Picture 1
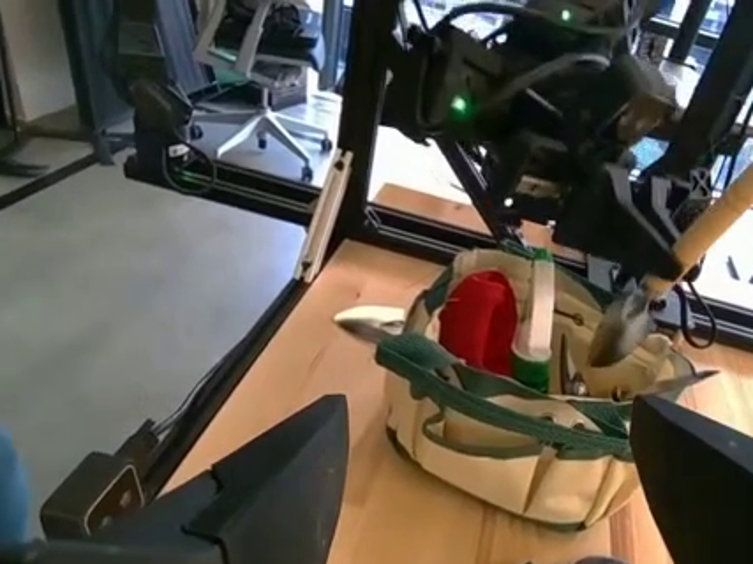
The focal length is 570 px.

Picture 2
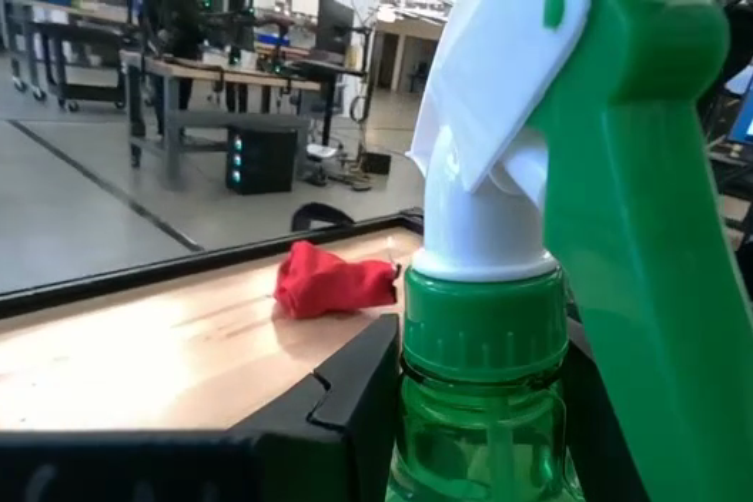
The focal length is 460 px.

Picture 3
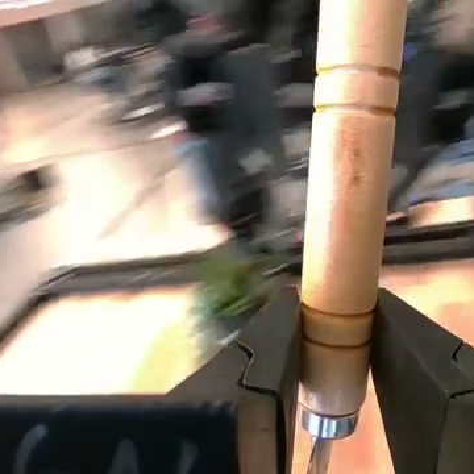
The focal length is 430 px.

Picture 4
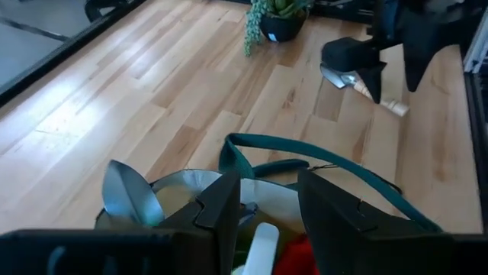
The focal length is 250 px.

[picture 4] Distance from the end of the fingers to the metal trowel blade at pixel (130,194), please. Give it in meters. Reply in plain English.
The metal trowel blade at pixel (130,194) lies roughly 0.11 metres from the fingertips.

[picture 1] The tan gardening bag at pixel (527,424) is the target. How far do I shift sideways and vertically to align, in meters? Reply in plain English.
To point right at the tan gardening bag at pixel (527,424), I need to shift 0.04 metres to the right and 0.12 metres down.

